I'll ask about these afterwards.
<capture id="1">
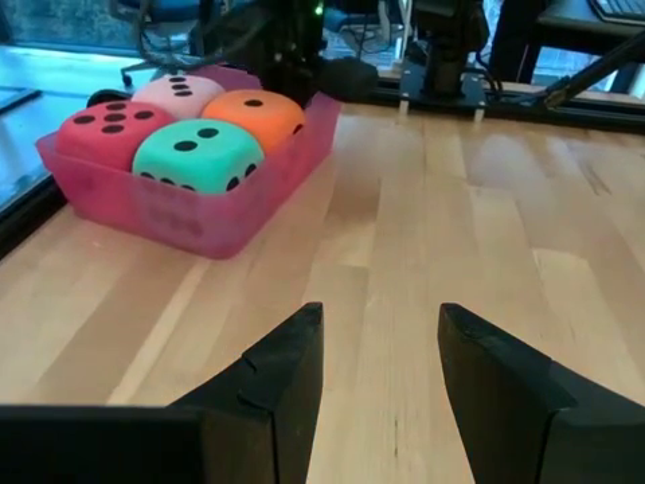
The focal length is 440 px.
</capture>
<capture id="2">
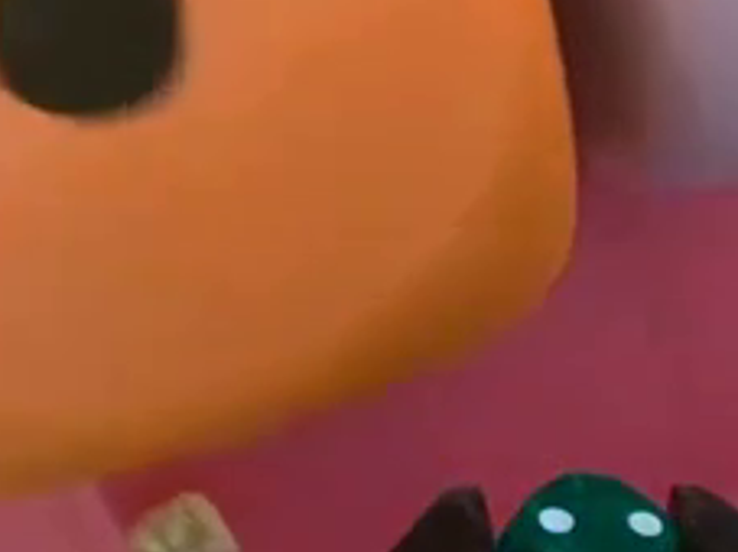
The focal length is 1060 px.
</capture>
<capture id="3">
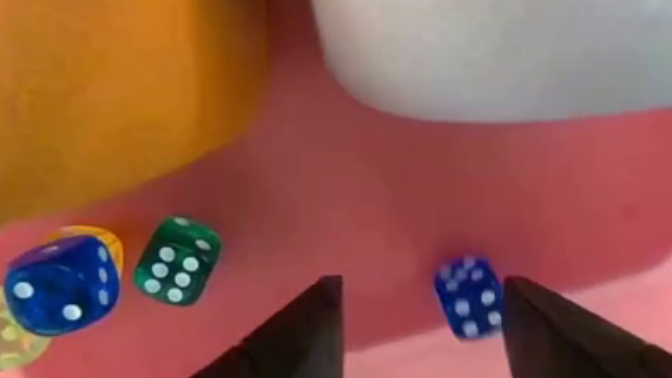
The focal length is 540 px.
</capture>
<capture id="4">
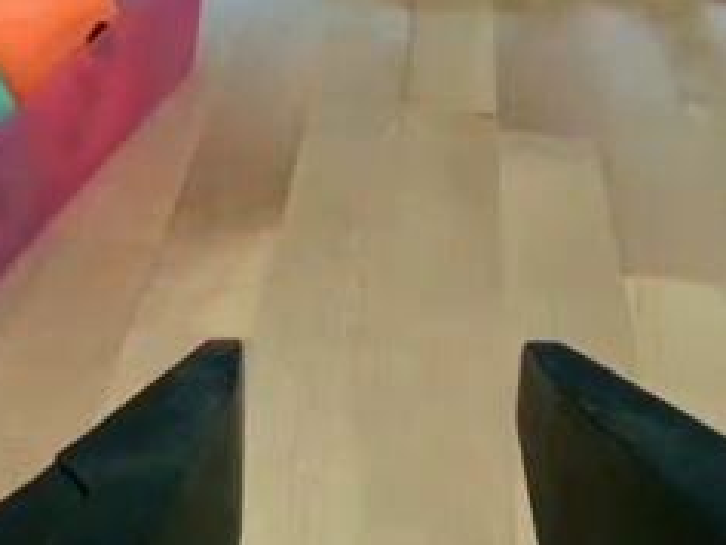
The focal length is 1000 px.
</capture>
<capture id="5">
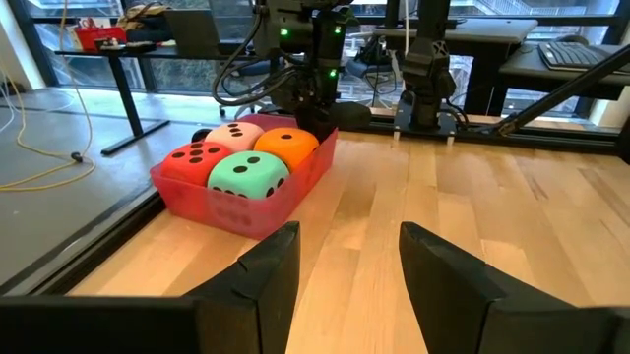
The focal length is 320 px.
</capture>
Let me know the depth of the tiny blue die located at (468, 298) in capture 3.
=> 4.7 inches
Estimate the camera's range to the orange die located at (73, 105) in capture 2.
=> 3.4 inches
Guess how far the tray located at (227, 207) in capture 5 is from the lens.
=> 15.0 inches
